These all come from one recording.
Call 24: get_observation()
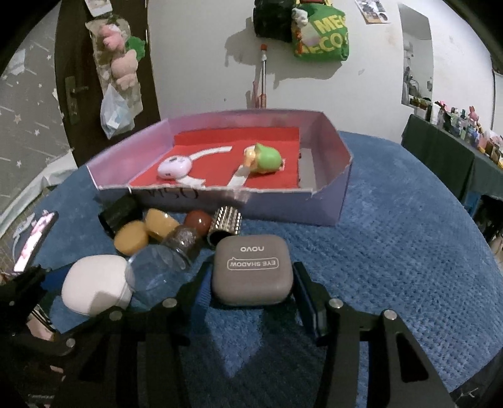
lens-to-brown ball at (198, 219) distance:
6.2 inches
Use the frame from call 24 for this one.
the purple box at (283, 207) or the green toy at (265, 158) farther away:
the green toy
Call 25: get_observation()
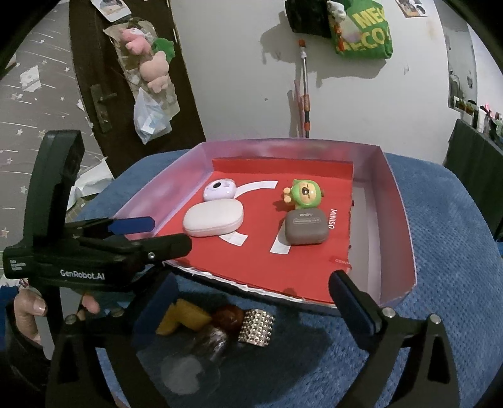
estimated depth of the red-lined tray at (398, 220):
5.3 inches
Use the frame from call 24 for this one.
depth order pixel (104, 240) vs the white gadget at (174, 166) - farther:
the white gadget at (174, 166)
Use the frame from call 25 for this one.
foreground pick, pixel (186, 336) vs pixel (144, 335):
pixel (144, 335)
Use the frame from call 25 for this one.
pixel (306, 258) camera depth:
7.5 inches
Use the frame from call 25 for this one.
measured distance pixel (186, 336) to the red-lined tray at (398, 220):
8.7 inches
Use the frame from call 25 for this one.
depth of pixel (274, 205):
10.6 inches
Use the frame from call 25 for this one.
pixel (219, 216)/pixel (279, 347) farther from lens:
pixel (219, 216)
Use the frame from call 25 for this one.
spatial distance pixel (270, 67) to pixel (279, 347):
49.7 inches
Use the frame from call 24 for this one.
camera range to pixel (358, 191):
8.2 inches
